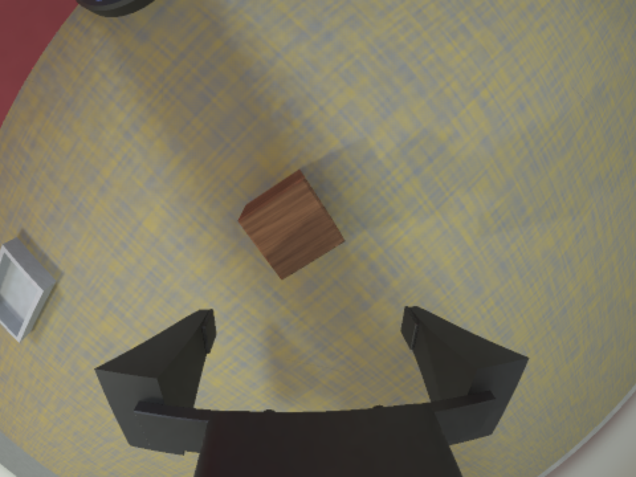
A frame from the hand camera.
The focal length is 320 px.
> Robot, how far forward along the tool axis is the cube at pixel (290, 225) from your fingertips?
(A) 15 millimeters (B) 99 millimeters (C) 28 millimeters (D) 53 millimeters
(C)
> how far should the hand go to the side and up or down to be in front of the point at (239, 125)
(A) left by 46 millimeters, up by 105 millimeters (B) right by 46 millimeters, down by 105 millimeters (C) left by 46 millimeters, down by 105 millimeters (D) right by 46 millimeters, up by 105 millimeters
(A)
> In this image, how far are the gripper's fingertips from the tray at pixel (16, 289)?
(A) 529 millimeters (B) 167 millimeters (C) 297 millimeters (D) 94 millimeters
(C)
> Left or right of the gripper: the cube at pixel (290, 225)?
(A) left (B) right
(A)
> Is my hand nearer to the point at (415, 280) or to the point at (567, 49)?
(A) the point at (415, 280) (B) the point at (567, 49)
(A)
> How much up or down, in gripper terms, separates the jaws' aim from the cube at pixel (290, 225)?
(A) up by 46 millimeters (B) down by 46 millimeters
(A)
> How far does the hand need to go straight ahead to be even with the point at (239, 125)?
(A) 71 millimeters (B) 39 millimeters (C) 21 millimeters (D) 129 millimeters
(A)
